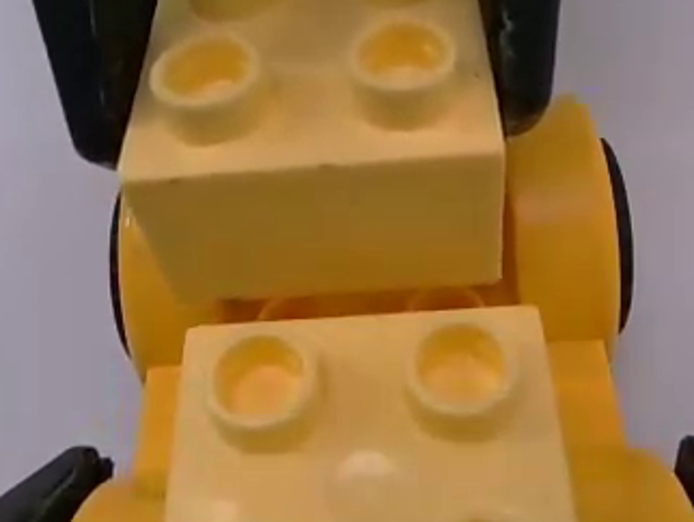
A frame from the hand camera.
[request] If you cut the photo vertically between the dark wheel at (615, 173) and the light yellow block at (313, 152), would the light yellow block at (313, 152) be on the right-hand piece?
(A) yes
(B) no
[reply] B
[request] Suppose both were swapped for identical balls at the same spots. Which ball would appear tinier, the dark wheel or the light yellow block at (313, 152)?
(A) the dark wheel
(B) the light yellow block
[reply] A
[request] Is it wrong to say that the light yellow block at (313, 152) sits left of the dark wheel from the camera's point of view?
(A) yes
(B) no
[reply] B
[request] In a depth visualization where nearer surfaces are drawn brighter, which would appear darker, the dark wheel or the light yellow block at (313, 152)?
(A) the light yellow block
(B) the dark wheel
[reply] B
